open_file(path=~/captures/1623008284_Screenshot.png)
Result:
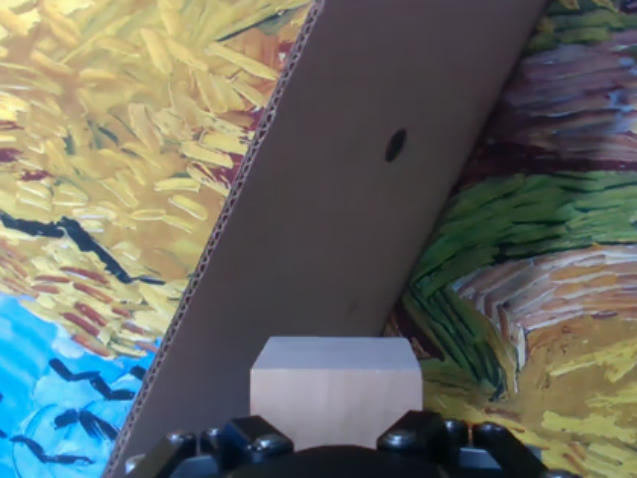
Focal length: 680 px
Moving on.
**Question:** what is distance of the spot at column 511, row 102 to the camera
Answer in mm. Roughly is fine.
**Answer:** 514 millimetres.

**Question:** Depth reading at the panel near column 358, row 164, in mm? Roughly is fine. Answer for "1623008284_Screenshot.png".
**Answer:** 368 millimetres.

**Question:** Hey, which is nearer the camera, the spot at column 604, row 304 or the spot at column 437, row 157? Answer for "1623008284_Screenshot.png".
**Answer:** The spot at column 437, row 157.

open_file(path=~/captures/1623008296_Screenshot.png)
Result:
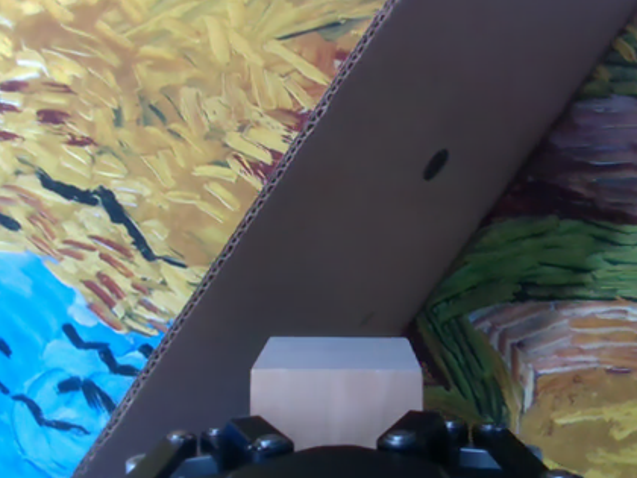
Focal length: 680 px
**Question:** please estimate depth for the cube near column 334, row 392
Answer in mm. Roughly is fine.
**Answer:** 171 millimetres.

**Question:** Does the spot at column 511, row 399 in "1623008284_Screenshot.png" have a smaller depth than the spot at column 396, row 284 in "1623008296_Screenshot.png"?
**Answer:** No.

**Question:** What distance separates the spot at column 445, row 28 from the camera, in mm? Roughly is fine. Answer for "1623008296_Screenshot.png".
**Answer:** 319 millimetres.

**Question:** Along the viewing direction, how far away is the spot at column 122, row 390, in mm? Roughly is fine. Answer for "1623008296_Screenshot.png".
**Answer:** 575 millimetres.

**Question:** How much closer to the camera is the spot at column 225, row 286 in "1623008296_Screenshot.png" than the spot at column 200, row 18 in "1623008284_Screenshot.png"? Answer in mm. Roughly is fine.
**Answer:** 214 millimetres.

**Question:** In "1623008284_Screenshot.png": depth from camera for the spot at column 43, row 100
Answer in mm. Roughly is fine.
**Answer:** 536 millimetres.

